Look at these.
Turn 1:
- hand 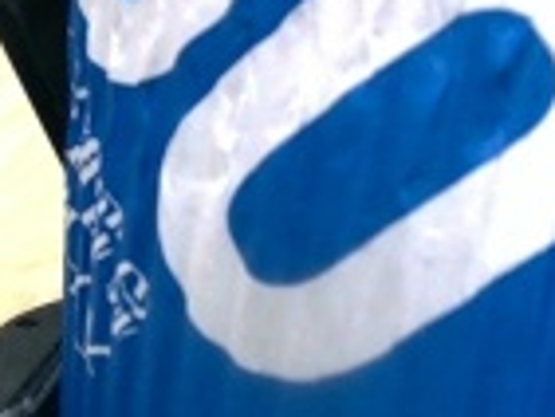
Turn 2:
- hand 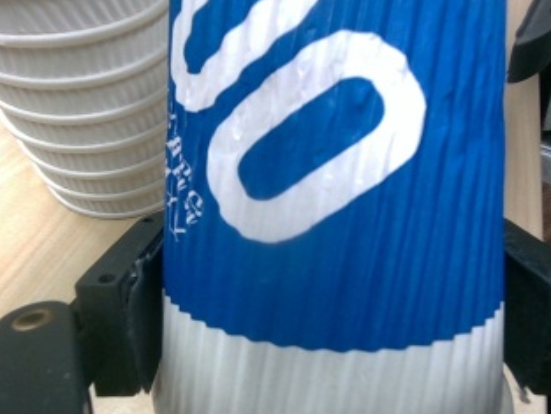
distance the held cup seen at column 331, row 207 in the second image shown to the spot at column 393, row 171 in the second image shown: 10 millimeters
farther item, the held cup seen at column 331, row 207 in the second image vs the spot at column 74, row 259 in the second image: the spot at column 74, row 259 in the second image
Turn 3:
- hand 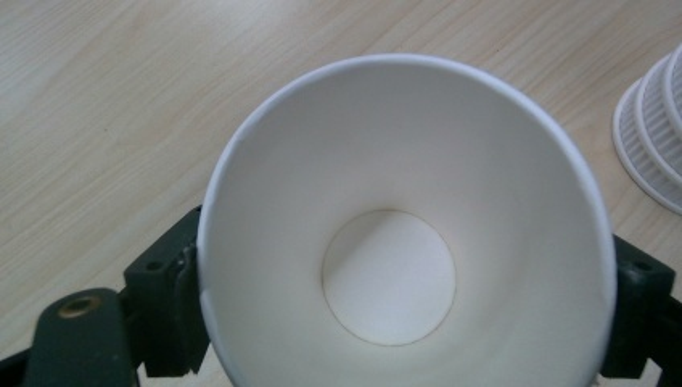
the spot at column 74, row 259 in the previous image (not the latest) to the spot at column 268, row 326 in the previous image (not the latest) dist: 146 millimeters
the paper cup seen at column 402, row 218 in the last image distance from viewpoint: 131 millimeters
